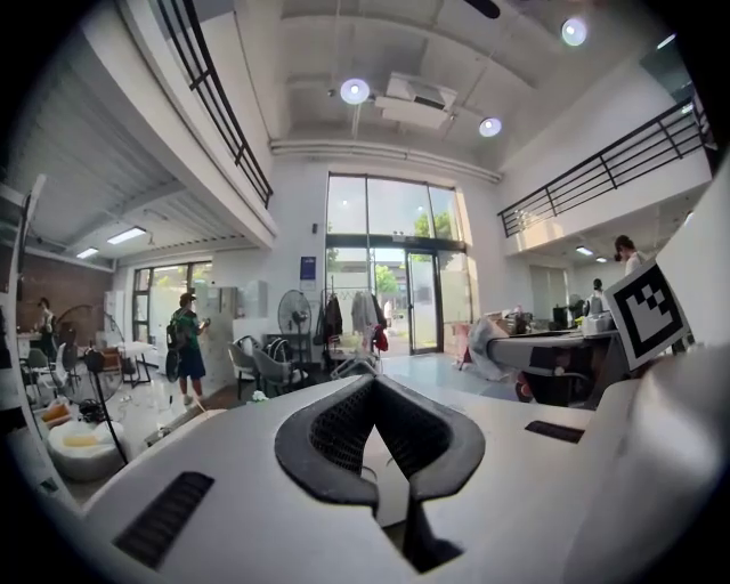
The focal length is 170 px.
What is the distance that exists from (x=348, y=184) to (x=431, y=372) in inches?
172.74

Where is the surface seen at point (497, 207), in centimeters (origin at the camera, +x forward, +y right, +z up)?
(418.6, 382.2, 253.7)

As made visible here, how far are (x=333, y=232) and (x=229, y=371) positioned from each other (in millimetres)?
3337

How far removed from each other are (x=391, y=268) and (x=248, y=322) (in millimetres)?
2993

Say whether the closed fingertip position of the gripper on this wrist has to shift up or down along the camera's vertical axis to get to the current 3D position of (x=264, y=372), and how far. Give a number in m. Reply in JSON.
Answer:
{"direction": "down", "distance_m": 0.735}

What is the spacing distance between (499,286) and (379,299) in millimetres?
3192

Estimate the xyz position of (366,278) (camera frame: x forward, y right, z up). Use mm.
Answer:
(3623, -77, 264)

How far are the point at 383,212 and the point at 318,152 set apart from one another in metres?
2.07

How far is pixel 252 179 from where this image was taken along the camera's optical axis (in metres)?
2.42

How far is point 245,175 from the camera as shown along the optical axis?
2127 mm

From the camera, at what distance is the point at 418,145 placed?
3.68 m

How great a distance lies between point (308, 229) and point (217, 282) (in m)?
2.16

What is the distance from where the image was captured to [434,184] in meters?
4.19

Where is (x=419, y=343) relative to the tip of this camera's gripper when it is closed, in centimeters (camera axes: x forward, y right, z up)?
(363.0, 109.6, -114.0)

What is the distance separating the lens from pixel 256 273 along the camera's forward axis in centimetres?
296.9

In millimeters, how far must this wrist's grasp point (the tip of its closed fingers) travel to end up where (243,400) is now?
2673

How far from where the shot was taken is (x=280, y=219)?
3.15 m

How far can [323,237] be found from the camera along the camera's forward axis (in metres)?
3.29

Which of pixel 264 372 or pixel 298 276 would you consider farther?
pixel 298 276

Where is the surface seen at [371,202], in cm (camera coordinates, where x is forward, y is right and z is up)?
(381.6, 2.1, 210.8)

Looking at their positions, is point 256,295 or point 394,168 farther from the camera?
point 394,168

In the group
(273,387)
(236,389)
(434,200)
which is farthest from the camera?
(434,200)

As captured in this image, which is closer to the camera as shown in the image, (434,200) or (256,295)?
(256,295)

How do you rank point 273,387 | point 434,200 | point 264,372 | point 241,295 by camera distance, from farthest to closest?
point 434,200 → point 241,295 → point 273,387 → point 264,372

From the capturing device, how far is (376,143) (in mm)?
3215

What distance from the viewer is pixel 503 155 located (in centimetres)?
333.8

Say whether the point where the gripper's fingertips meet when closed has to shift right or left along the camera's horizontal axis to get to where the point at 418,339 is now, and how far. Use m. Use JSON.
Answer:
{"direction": "right", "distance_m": 1.066}
